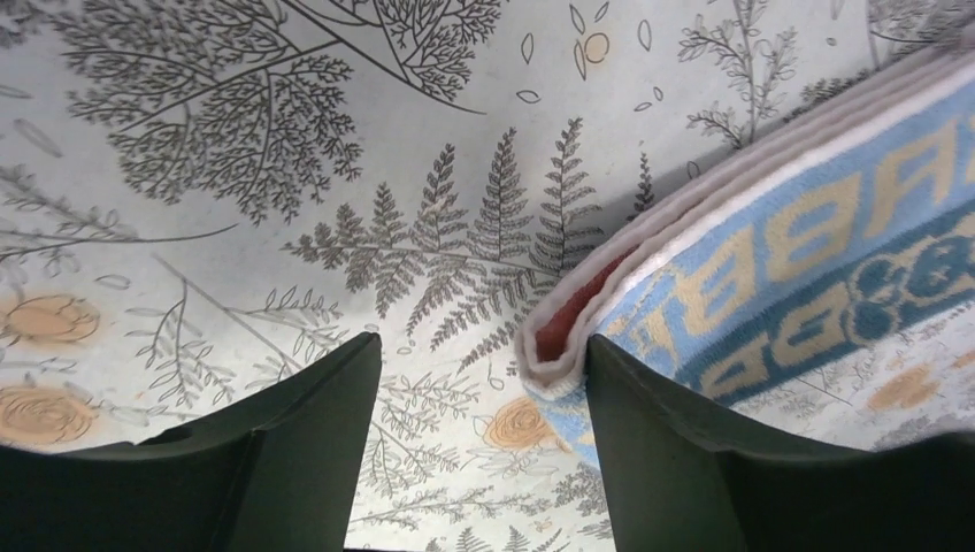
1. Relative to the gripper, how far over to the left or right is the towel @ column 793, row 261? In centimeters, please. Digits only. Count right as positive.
11.6
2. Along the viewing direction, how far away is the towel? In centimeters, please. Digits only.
18.3
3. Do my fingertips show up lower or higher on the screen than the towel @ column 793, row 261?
lower
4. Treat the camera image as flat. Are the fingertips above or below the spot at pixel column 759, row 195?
below
